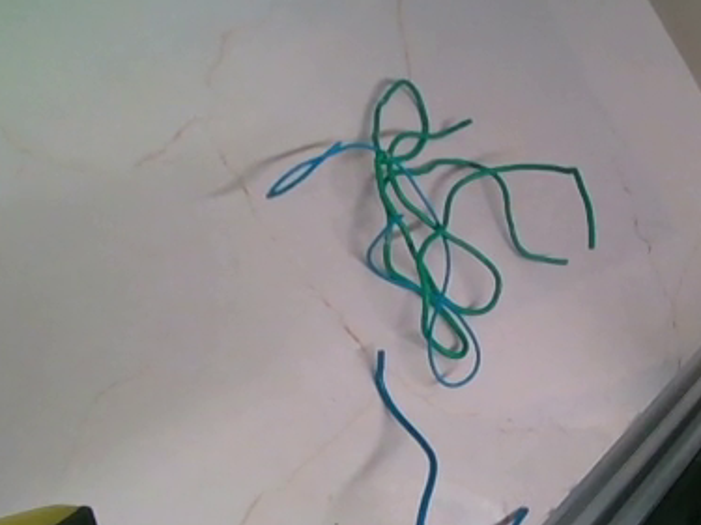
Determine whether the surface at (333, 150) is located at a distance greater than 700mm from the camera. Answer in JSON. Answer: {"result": false}
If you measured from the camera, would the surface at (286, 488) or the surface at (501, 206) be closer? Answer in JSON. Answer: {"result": "surface at (286, 488)"}
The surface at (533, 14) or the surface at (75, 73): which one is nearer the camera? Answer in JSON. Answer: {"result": "surface at (75, 73)"}
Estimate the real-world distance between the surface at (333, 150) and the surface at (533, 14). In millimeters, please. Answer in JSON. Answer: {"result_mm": 221}
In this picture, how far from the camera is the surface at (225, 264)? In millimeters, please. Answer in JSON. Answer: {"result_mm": 295}
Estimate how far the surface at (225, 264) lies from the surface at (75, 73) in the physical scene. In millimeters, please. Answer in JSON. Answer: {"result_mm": 91}
